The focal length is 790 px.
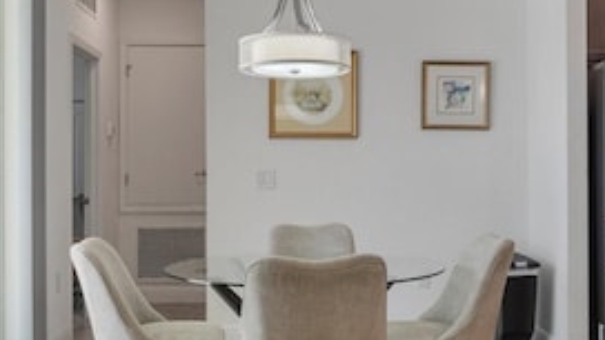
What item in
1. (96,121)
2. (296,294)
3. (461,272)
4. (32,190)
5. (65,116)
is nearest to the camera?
(296,294)

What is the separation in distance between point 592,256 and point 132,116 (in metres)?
3.99

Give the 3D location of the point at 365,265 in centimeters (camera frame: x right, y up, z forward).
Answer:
(19, -29, 241)

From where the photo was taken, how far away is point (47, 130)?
454cm

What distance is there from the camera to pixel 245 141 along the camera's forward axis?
200 inches

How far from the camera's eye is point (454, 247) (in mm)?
5126

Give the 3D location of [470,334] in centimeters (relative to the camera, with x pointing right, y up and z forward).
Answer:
(62, -61, 291)

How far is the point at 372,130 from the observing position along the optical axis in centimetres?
513

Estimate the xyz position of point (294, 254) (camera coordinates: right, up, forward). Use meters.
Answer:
(-0.04, -0.42, 3.94)

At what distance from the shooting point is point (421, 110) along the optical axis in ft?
16.8

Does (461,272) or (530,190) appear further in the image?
(530,190)

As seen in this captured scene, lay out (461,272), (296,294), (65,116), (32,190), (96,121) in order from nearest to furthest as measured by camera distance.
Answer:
(296,294)
(461,272)
(32,190)
(65,116)
(96,121)

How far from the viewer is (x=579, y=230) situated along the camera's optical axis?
443 centimetres

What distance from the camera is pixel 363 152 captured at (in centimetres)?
512

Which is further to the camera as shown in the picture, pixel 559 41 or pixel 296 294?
pixel 559 41

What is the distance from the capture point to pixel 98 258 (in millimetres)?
2975

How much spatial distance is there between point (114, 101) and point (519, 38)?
133 inches

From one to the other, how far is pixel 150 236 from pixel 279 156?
7.06 ft

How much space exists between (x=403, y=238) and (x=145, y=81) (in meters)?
2.87

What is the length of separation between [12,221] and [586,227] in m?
3.12

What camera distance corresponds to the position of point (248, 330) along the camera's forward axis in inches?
97.3

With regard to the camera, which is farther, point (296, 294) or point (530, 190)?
point (530, 190)

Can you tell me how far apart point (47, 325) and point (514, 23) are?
3.43 m
